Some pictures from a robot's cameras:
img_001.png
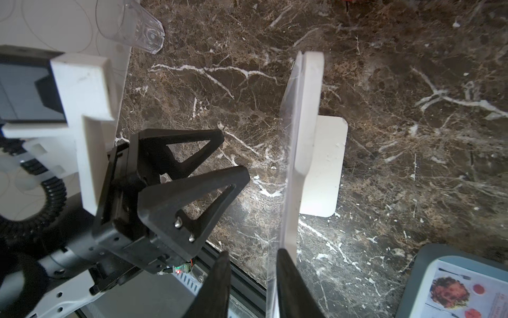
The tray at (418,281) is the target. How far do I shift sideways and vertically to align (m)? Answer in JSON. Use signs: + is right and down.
{"right_m": 0.208, "down_m": 0.141}
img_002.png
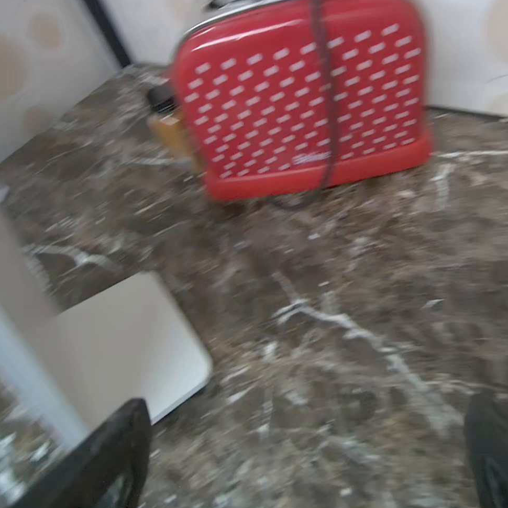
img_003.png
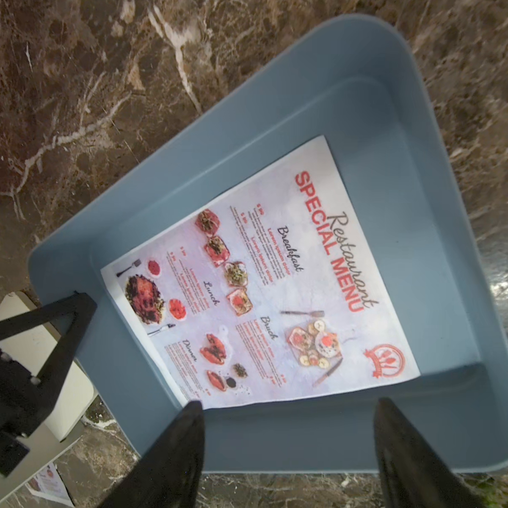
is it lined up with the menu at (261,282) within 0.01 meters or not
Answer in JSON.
{"value": false}
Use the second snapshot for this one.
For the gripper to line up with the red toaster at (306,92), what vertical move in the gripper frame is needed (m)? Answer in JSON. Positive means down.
{"down_m": -0.037}
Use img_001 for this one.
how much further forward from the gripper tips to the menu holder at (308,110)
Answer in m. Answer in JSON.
{"value_m": 0.028}
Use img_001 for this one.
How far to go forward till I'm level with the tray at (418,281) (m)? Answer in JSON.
{"value_m": 0.074}
